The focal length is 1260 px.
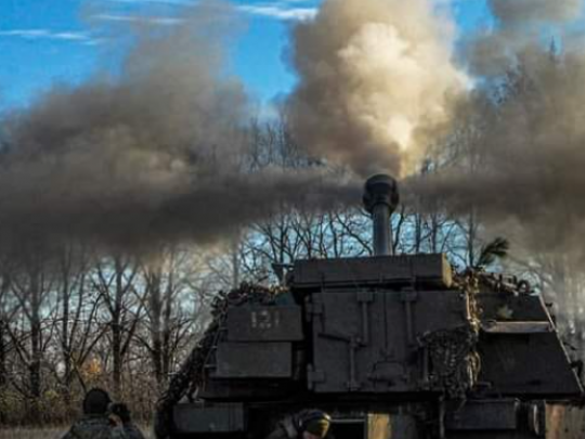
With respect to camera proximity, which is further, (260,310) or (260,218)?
(260,218)

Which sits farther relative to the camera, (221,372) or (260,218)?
(260,218)

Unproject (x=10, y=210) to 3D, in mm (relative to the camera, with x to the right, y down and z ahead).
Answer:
(-3647, -117, 16401)

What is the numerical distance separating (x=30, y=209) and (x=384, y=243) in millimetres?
5977

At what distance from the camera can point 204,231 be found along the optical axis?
15.9 meters

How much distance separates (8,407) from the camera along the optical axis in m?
33.9

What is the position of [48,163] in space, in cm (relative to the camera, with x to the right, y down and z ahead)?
(-310, -72, 1604)

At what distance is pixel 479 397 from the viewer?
10220mm

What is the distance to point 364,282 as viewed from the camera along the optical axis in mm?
10610

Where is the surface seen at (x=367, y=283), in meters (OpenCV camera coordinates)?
(0.63, 0.54, 10.62)

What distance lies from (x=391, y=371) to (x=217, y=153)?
6181mm

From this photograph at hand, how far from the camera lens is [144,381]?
36.1 meters

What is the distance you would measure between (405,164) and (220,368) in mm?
4912

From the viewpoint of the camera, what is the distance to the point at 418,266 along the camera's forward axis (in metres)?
10.4

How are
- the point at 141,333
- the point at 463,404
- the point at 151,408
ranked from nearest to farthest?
the point at 463,404 → the point at 151,408 → the point at 141,333

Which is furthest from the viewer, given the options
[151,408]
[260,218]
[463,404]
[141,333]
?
[141,333]

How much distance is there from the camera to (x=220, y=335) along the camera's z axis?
1068 cm

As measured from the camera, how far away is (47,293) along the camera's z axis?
36.9 metres

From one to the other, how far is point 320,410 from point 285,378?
78cm

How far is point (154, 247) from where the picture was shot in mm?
16760

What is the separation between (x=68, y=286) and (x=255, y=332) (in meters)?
26.6

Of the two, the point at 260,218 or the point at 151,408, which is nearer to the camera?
the point at 260,218

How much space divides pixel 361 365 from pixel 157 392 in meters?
23.5
